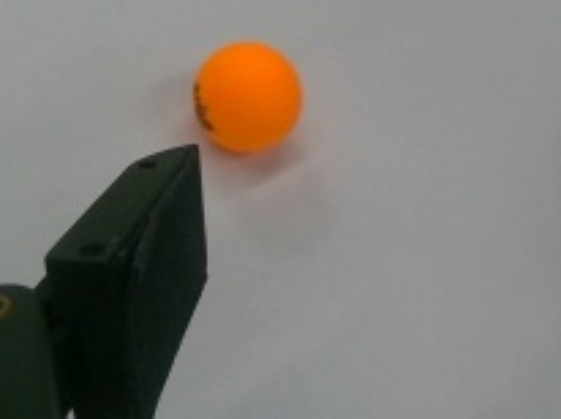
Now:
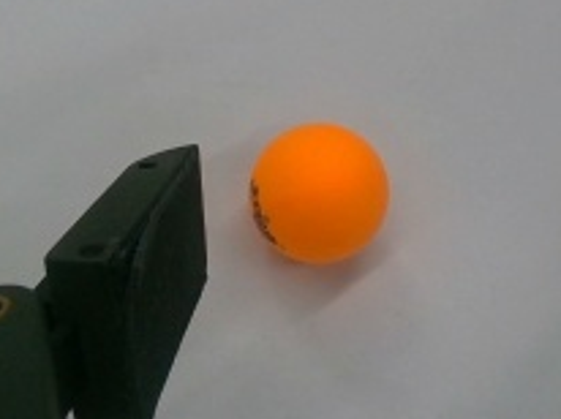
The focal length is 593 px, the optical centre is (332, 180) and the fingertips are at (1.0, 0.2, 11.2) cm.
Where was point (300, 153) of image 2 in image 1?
[234, 64]
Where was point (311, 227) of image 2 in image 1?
[243, 121]
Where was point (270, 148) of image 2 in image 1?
[210, 59]
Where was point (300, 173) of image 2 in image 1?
[234, 79]
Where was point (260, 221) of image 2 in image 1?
[200, 111]
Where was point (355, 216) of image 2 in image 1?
[278, 114]
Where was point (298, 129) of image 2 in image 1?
[232, 46]
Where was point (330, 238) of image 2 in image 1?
[258, 130]
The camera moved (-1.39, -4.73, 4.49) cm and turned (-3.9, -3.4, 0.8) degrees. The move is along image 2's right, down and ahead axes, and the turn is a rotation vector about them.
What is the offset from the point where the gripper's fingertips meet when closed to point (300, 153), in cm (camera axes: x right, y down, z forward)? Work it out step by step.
Match in image 1: (234, 64)
Lens distortion: small
With the camera's turn undone = (234, 64) rotated by (3.9, 3.4, -0.8) degrees = (267, 24)
Shift in y = 24 - 153 = -129 px
Pixels from centre = 24 - 180 = -156 px
Depth = (focal length * move down - pixels from centre * move ahead) / shift = (593 * (-4.73) - (-156) * 4.49) / (-129) = (-2804.89 - (-700.44)) / (-129) = -2104.45 / (-129) = 16.3 cm
Right of the camera = (x - centre x) * depth / focal length = (300 - 332) * 16.3 / 593 = -0.9 cm
Down from the camera = (y - centre y) * depth / focal length = (153 - 180) * 16.3 / 593 = -0.7 cm
Offset = (right, down, depth) - fingertips = (-0.9, -0.7, 16.3) - (1.0, 0.2, 11.2) = (-1.9, -0.9, 5.1) cm
Between the fingers? no
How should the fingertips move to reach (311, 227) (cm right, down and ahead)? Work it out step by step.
Match in image 1: (243, 121)
Lens distortion: small
With the camera's turn undone = (243, 121) rotated by (3.9, 3.4, -0.8) degrees = (277, 81)
Shift in y = 81 - 227 = -146 px
Pixels from centre = 81 - 180 = -99 px
Depth = (focal length * move down - pixels from centre * move ahead) / shift = (593 * (-4.73) - (-99) * 4.49) / (-146) = (-2804.89 - (-444.51)) / (-146) = -2360.38 / (-146) = 16.2 cm
Right of the camera = (x - centre x) * depth / focal length = (311 - 332) * 16.2 / 593 = -0.6 cm
Down from the camera = (y - centre y) * depth / focal length = (227 - 180) * 16.2 / 593 = 1.3 cm
Offset = (right, down, depth) - fingertips = (-0.6, 1.3, 16.2) - (1.0, 0.2, 11.2) = (-1.6, 1.1, 5.0) cm
Between the fingers? no
